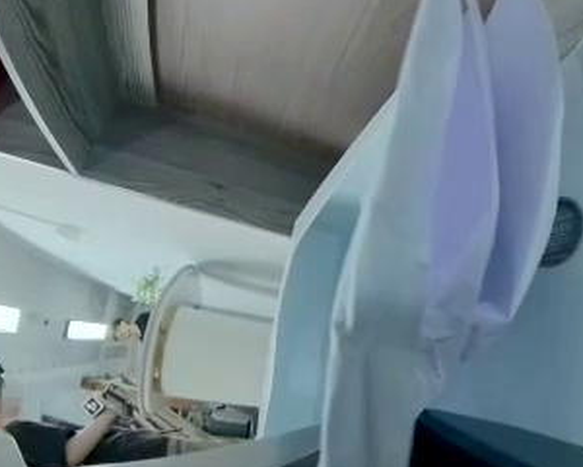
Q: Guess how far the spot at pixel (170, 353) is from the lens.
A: The depth is 83.1 cm.
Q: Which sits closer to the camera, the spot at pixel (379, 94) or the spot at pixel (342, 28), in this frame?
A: The spot at pixel (342, 28) sits closer.
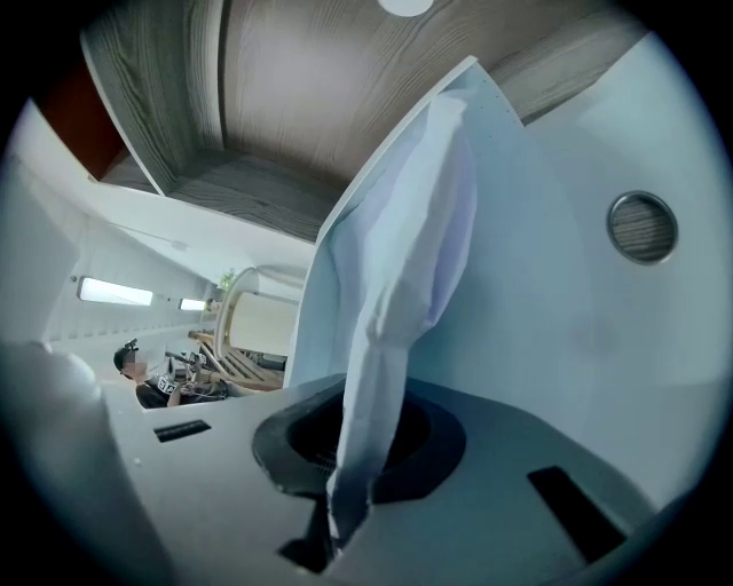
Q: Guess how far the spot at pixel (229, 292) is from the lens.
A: The depth is 64.2 cm.
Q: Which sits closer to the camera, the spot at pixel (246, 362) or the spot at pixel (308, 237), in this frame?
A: The spot at pixel (308, 237) sits closer.
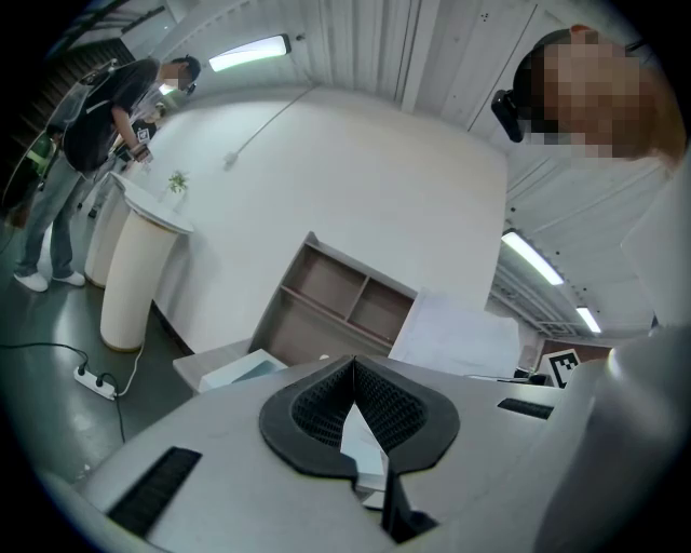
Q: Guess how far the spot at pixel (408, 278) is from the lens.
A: The depth is 78.5 cm.
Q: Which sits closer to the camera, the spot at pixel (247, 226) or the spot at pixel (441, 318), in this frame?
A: The spot at pixel (441, 318) sits closer.
